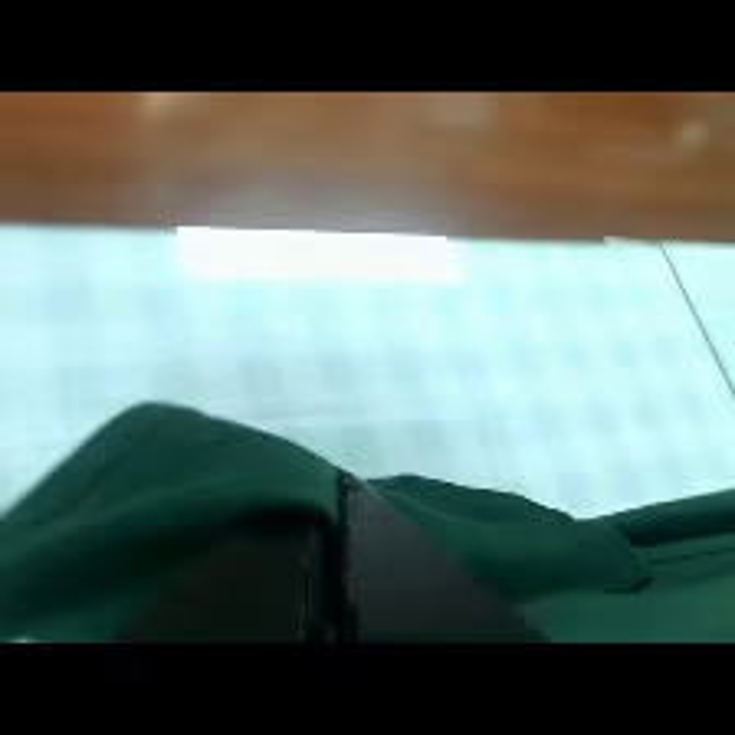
In three-dimensional space, how far apart are the spot at (31,234) and the spot at (119,136), in mm? -> ~123 mm.
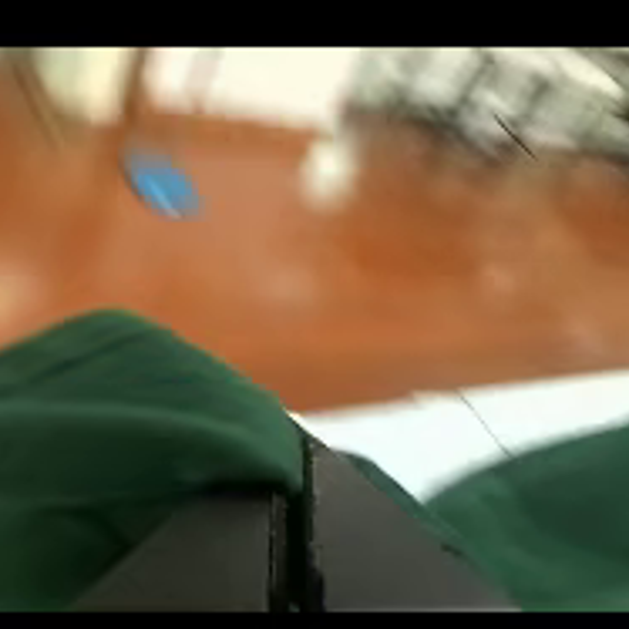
In three-dimensional space, how far apart are the spot at (401,445) and the spot at (412,435), in mm? -> ~30 mm.
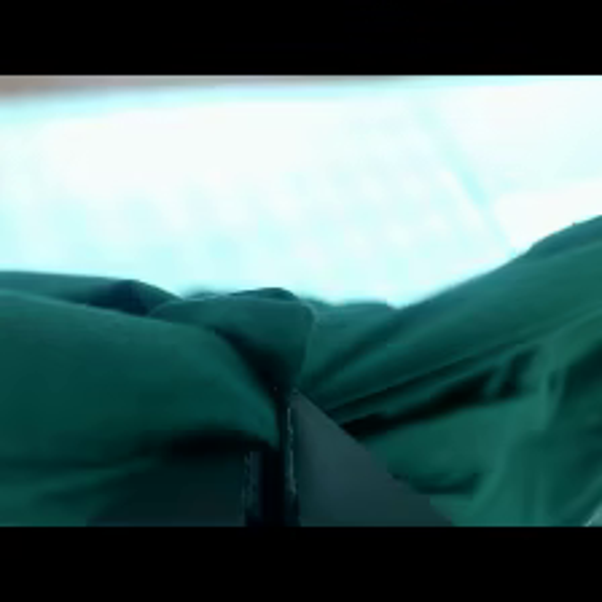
In three-dimensional space, how far apart are the spot at (431,167) and the spot at (514,162), in mm? -> ~141 mm.
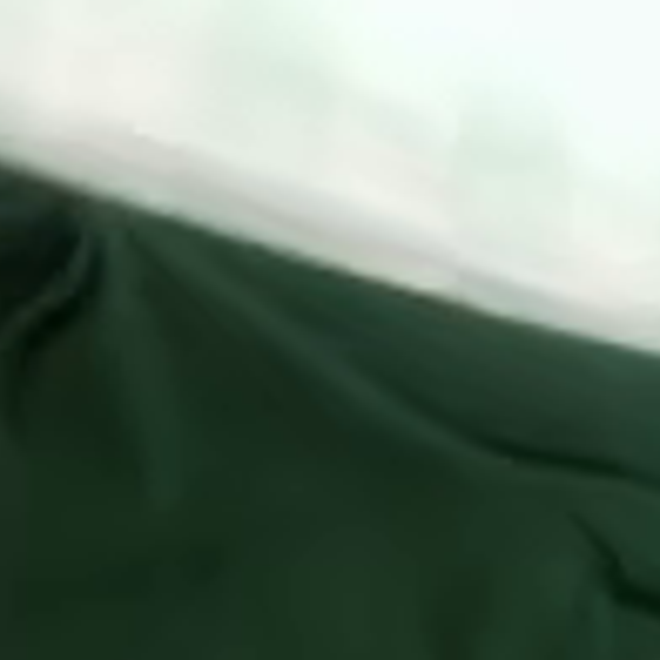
In three-dimensional space, how far apart are the spot at (165,488) and the spot at (333,151), in mm? -> ~99 mm.
